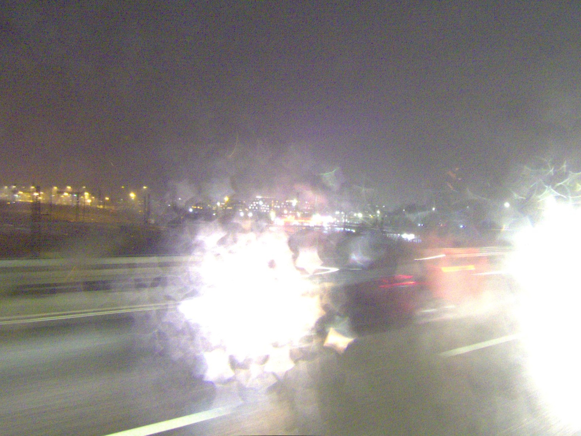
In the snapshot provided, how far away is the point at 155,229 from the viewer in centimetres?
930

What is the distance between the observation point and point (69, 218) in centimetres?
840

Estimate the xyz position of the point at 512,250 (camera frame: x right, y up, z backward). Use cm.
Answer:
(854, -120, -1404)

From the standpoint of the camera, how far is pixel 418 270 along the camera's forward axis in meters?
5.31

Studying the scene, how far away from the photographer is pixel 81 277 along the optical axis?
22.7 ft

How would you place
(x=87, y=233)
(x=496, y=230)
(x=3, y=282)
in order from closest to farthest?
(x=3, y=282)
(x=87, y=233)
(x=496, y=230)

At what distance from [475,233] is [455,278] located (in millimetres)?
14027

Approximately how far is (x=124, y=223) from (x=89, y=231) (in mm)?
791

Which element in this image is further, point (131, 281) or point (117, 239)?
point (117, 239)

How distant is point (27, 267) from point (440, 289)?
6.64m

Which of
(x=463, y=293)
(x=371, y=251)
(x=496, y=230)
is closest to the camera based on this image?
(x=371, y=251)

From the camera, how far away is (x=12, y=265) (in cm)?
554

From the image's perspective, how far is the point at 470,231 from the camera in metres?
17.8

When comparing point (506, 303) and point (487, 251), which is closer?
point (506, 303)

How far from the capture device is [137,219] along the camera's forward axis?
9.09 m

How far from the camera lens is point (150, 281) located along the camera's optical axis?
713 cm

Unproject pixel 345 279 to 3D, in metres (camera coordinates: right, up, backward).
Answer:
(0.70, -0.76, -4.59)

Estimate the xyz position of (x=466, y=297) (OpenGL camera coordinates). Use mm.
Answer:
(3005, -1297, -6196)

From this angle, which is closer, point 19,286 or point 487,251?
point 19,286

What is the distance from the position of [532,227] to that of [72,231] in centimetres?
2496

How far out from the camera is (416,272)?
5303mm

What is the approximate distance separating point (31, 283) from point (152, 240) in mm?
3533

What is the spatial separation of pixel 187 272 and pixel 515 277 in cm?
912
